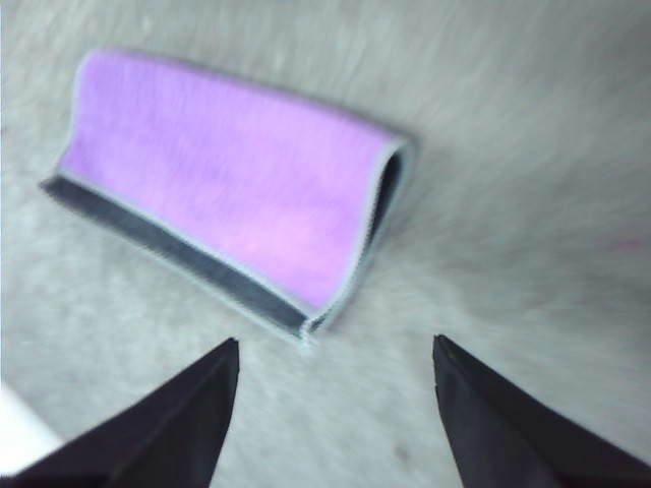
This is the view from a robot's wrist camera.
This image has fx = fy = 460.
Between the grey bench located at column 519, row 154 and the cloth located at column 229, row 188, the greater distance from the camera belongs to the cloth.
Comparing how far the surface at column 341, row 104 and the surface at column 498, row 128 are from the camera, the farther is the surface at column 341, row 104.
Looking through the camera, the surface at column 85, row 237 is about 33.3 centimetres away.
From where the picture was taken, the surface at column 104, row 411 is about 30.8 centimetres away.
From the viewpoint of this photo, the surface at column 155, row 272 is 29.9 centimetres away.
